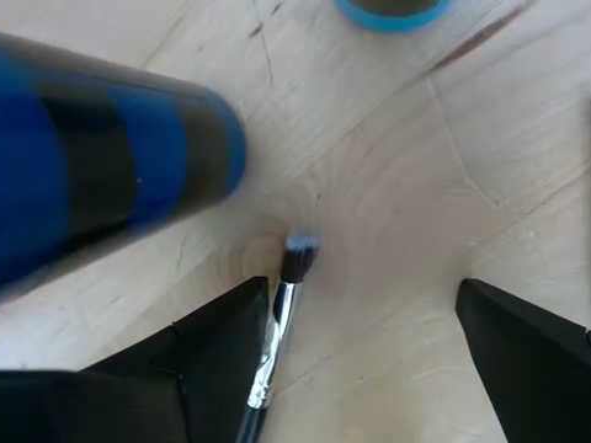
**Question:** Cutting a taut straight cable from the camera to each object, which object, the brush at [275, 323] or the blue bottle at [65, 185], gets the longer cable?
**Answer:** the brush

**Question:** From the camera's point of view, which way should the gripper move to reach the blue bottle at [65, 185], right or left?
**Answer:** left

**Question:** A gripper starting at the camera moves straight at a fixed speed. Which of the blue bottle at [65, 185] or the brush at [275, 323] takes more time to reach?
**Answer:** the brush

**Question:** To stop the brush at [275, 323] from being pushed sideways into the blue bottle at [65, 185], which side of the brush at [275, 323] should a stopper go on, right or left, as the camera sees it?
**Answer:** left

